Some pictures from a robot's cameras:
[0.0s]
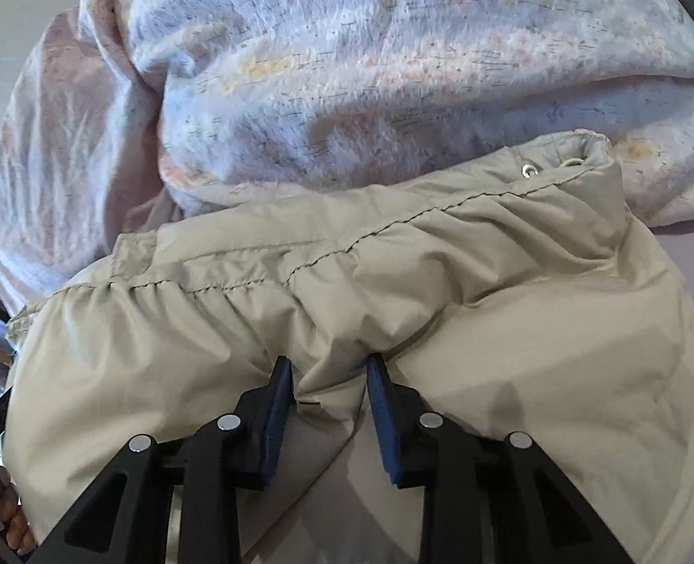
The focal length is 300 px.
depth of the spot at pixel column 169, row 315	11 centimetres
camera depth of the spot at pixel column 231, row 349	11 centimetres
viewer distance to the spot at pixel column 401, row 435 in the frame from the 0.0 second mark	7 centimetres
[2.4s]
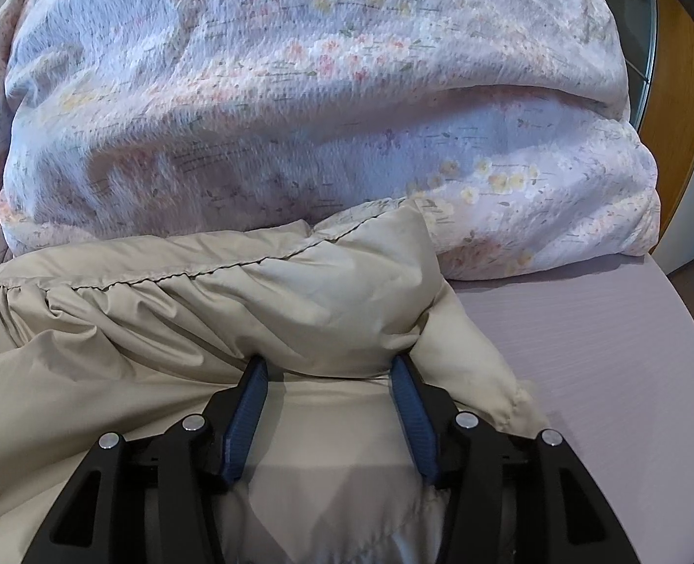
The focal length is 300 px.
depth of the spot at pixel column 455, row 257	13 centimetres
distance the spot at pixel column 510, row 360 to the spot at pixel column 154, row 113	18 centimetres
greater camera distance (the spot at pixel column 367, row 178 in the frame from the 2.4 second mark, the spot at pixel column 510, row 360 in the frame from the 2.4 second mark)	the spot at pixel column 367, row 178 in the frame from the 2.4 second mark
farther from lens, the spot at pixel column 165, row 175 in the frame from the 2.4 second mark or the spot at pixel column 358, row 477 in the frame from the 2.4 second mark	the spot at pixel column 165, row 175 in the frame from the 2.4 second mark
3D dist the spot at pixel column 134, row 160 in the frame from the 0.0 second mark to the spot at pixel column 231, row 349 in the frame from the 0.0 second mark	18 centimetres
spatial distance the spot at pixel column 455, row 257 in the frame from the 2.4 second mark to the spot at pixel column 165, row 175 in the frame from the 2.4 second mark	13 centimetres
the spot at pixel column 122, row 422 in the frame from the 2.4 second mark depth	7 centimetres
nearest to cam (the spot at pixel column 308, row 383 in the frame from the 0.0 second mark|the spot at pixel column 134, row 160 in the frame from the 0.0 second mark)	the spot at pixel column 308, row 383 in the frame from the 0.0 second mark
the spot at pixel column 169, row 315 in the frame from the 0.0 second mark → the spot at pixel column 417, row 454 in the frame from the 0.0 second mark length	11 centimetres
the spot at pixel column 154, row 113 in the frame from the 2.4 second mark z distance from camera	9 centimetres
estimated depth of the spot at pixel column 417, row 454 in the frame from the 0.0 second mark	7 centimetres
